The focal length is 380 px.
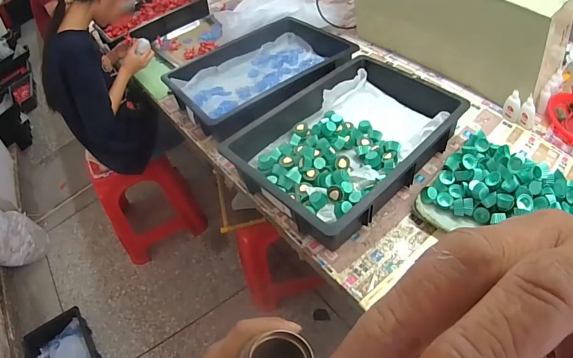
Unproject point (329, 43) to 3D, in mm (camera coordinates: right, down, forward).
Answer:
(135, -421, 1123)

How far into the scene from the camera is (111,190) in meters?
1.31

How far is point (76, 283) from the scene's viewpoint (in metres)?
1.55

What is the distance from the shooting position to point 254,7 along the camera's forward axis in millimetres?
1052

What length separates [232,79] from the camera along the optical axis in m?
1.07

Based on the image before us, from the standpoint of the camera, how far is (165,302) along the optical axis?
1.47 meters

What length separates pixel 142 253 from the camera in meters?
1.57

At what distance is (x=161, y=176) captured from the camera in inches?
55.51

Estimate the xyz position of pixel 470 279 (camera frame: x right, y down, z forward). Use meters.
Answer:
(0.045, 0.025, 0.083)

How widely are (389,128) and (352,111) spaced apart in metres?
0.10

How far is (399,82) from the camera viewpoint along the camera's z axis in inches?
33.70

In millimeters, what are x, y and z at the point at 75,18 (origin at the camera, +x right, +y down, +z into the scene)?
(-639, -489, 947)

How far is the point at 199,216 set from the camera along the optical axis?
164.7 cm
